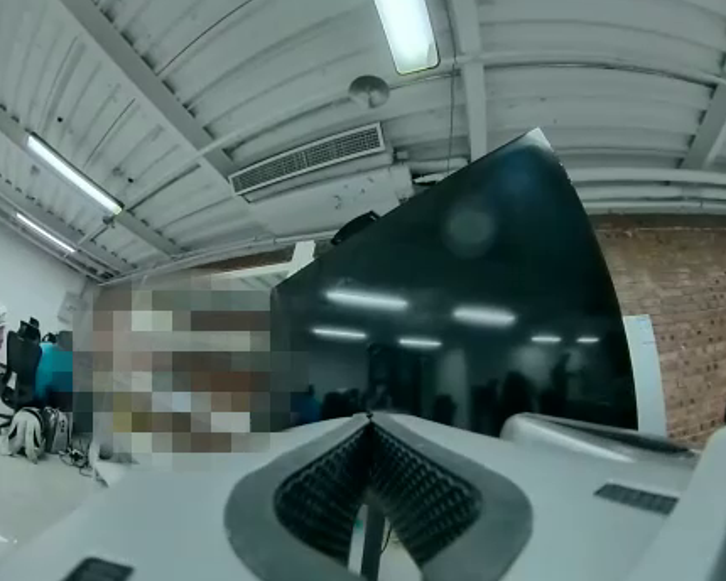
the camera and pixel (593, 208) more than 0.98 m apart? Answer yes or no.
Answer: yes
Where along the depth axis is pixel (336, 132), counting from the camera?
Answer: 1.59 m
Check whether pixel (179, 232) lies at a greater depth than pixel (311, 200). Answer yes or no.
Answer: yes
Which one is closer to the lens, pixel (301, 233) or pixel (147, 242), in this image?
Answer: pixel (301, 233)
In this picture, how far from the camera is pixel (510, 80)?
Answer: 1.09 m
